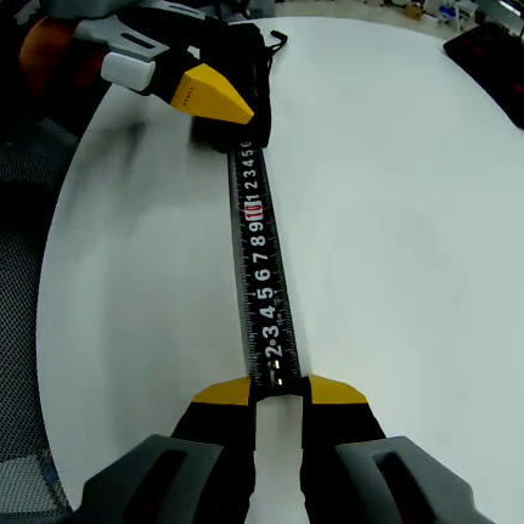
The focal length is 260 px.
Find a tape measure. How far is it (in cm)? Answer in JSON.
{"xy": [265, 305], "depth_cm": 11.9}
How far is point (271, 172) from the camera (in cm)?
17.9
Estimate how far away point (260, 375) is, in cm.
10.5
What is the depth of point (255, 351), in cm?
10.9
